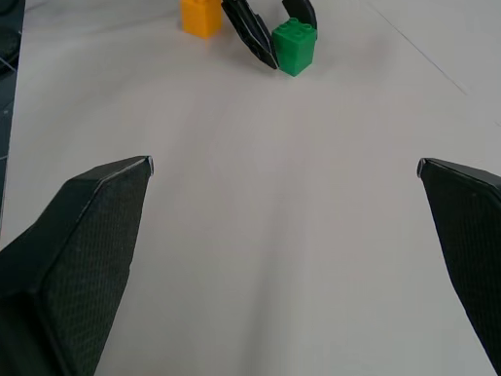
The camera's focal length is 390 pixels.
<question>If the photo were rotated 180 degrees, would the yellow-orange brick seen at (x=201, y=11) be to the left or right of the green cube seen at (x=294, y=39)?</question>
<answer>right</answer>
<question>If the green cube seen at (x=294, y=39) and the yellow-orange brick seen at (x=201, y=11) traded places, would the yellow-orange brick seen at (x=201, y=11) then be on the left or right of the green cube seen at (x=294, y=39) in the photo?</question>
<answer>right</answer>
